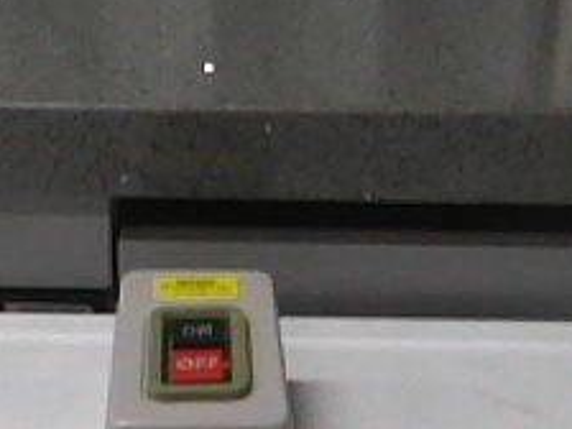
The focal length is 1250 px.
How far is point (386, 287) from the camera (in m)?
0.530
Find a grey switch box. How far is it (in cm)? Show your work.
Location: (197, 368)
Endpoints: (108, 406), (289, 406)
Apparent size = 289 − 108 = 181 px
Actual size ≈ 5.6 cm
Distance from the camera = focal length × actual size ÷ apparent size = 1250 × 5.6 ÷ 181 = 38.7 cm
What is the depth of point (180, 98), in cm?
49.8
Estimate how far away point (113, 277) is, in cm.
54.5
